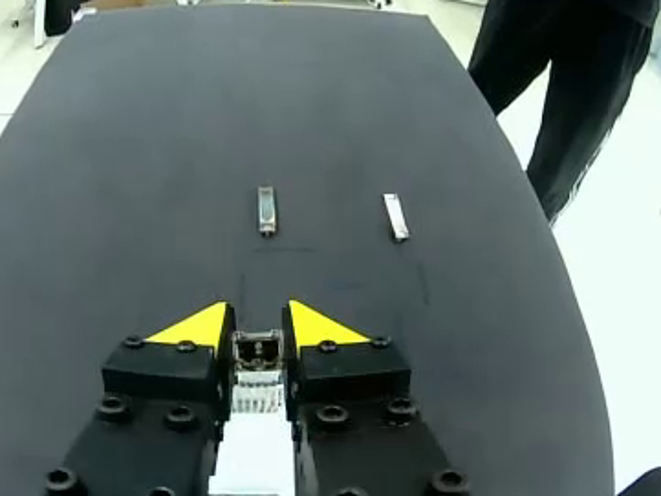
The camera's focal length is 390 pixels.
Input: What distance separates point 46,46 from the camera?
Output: 1.624 metres
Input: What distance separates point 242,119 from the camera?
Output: 0.421 metres
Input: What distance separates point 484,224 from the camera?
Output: 0.389 metres
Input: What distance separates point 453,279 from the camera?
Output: 0.352 metres
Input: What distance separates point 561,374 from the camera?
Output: 0.311 metres
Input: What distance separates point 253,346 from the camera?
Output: 0.126 metres
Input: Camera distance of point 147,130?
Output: 0.394 metres
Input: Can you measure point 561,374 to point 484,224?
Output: 0.179 metres
